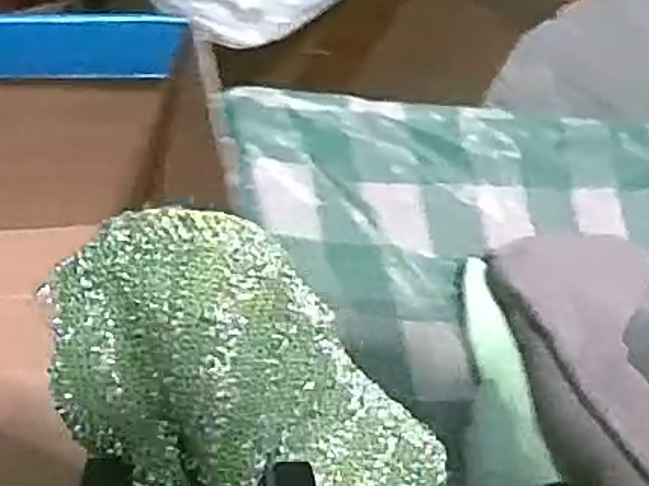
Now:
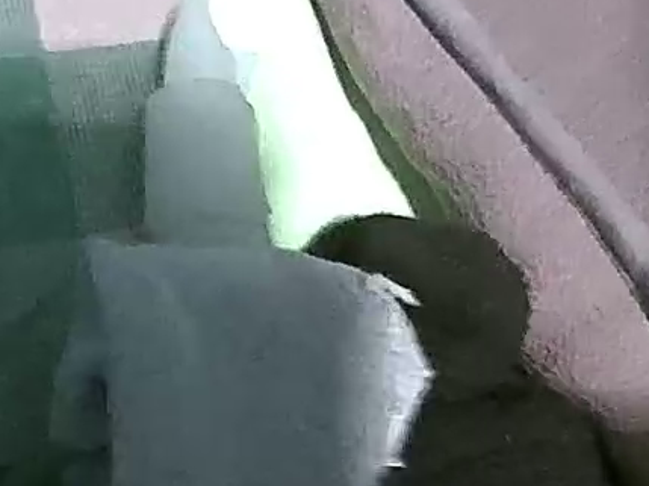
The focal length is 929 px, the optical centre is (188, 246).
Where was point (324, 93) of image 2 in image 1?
[532, 432]
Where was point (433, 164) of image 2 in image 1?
[582, 464]
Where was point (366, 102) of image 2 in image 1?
[552, 437]
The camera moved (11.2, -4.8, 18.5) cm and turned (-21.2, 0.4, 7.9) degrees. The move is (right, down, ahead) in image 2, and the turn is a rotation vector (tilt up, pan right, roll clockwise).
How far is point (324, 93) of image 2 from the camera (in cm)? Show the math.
In image 1: (532, 432)
Lens distortion: too large to triangulate
Estimated depth ~ 16.9 cm
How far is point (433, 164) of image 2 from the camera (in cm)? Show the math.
In image 1: (582, 464)
Lens distortion: too large to triangulate
Estimated depth ~ 15.3 cm
